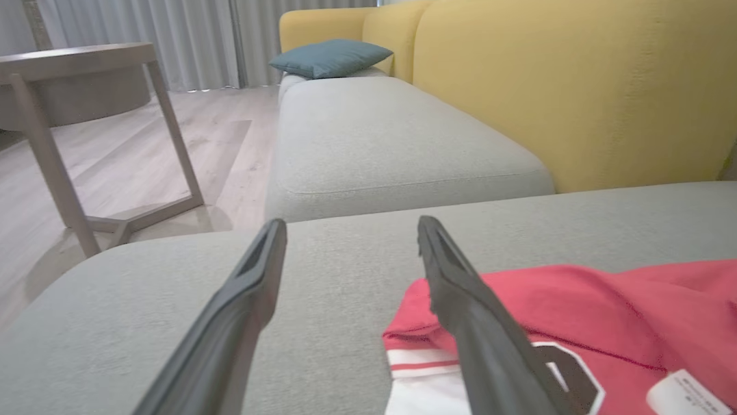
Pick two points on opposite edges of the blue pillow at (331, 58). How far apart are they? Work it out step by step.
Actual span ≈ 56.0 cm
Edge pixels: (279, 69), (384, 48)
Span in pixels = √((384 − 279)² + (69 − 48)²) = 107 px
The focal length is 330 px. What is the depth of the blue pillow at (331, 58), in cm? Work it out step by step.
Depth = focal length × actual span / span in pixels = 330 × 56.0 / 107 = 172.7 cm
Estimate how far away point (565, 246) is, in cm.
34.2
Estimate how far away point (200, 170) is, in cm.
157.0
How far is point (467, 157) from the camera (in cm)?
64.8
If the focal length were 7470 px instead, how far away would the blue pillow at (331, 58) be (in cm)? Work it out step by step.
Depth = focal length × actual span / span in pixels = 7470 × 56.0 / 107 = 3909.5 cm
